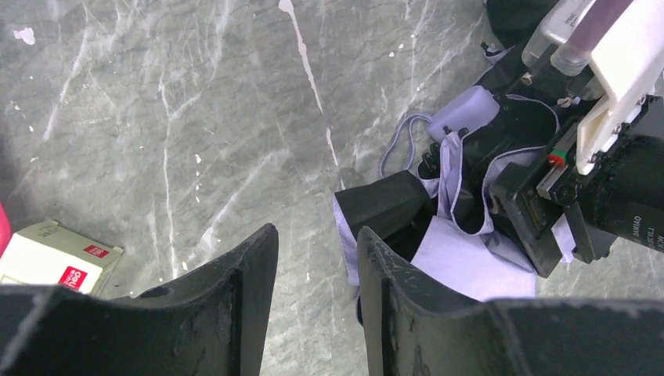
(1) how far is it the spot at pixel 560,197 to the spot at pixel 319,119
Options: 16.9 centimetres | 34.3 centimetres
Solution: 16.9 centimetres
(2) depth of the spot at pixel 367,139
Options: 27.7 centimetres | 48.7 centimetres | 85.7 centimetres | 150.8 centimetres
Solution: 27.7 centimetres
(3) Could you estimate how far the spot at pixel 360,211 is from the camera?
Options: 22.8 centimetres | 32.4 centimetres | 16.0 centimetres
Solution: 22.8 centimetres
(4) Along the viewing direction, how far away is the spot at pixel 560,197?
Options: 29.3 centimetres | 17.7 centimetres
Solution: 17.7 centimetres
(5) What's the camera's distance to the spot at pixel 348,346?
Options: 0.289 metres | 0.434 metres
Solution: 0.289 metres
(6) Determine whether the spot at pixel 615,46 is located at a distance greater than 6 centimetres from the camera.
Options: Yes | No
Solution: Yes
